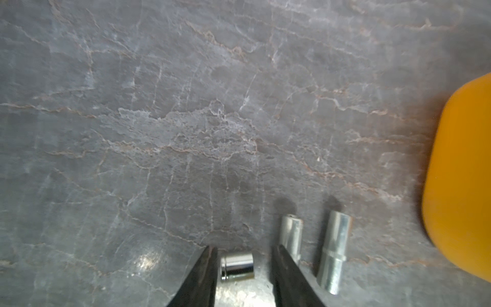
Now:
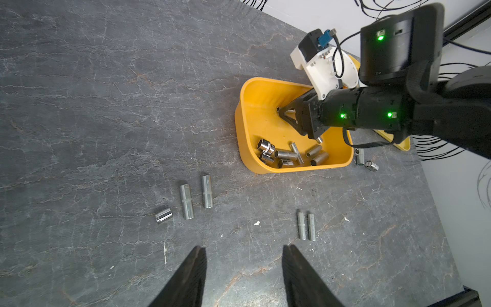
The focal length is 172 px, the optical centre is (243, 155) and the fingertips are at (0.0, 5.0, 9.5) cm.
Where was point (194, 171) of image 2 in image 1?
[317, 189]
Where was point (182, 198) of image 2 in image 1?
[281, 240]
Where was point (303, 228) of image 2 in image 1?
out of view
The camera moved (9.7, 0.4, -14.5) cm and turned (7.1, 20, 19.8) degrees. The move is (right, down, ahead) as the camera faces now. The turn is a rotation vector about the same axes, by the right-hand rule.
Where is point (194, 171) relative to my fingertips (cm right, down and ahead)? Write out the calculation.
In image 1: (317, 189)
Lens distortion: small
Without the rotation = (317, 189) rotated by (-7.1, -20, -19.8) degrees = (265, 192)
Disparity in x = 265 − 194 = 71 px
Pixels from centre = 265 − 243 = 22 px
Depth = (focal length × move right − pixels from centre × move ahead) ÷ disparity = (172 × 9.7 − 22 × (-14.5)) ÷ 71 = (1668.4 − (-319)) ÷ 71 = 1987.4 ÷ 71 = 28.0 cm
Right of the camera ≈ -7.9 cm
Down from the camera ≈ 2.4 cm
From the fingertips = (right, down, depth) − fingertips = (-7.9, 2.4, 28.0) − (0.0, 5.0, 9.5) = (-7.9, -2.6, 18.5) cm
Is that point where the fingertips would close? no
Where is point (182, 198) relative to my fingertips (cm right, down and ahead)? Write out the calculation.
In image 1: (281, 240)
Lens distortion: small
Without the rotation = (281, 240) rotated by (-7.1, -20, -19.8) degrees = (253, 255)
Disparity in x = 253 − 182 = 71 px
Pixels from centre = 253 − 243 = 10 px
Depth = (focal length × move right − pixels from centre × move ahead) ÷ disparity = (172 × 9.7 − 10 × (-14.5)) ÷ 71 = (1668.4 − (-145)) ÷ 71 = 1813.4 ÷ 71 = 25.5 cm
Right of the camera ≈ -9.1 cm
Down from the camera ≈ 6.0 cm
From the fingertips = (right, down, depth) − fingertips = (-9.1, 6.0, 25.5) − (0.0, 5.0, 9.5) = (-9.1, 1.0, 16.0) cm
Is that point where the fingertips would close? no
